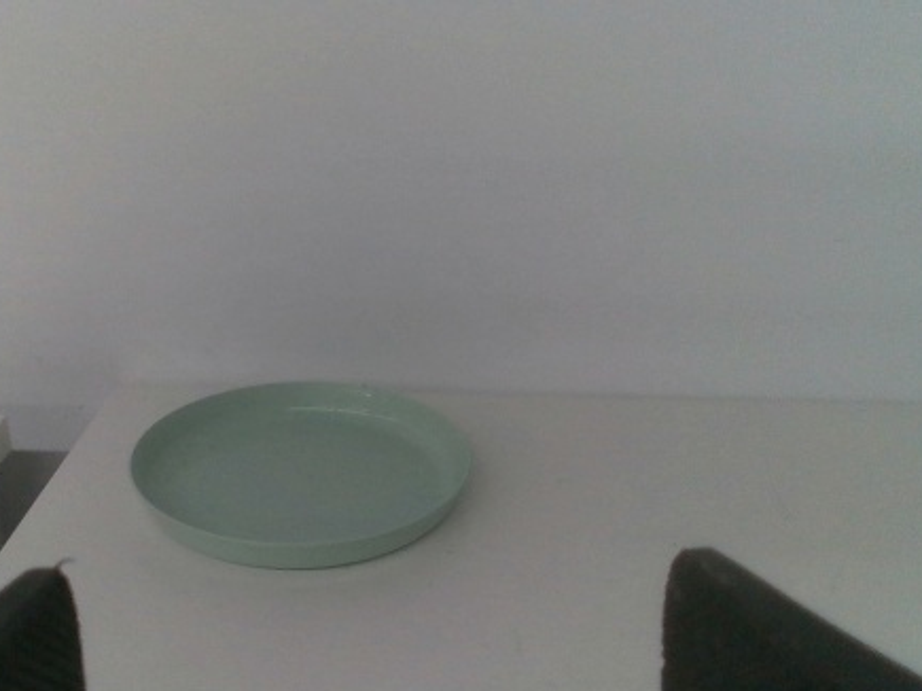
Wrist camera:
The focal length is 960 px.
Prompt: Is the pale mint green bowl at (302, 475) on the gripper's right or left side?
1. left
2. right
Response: 1

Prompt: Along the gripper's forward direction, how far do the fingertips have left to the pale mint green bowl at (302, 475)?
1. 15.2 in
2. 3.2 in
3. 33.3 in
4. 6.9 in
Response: 1

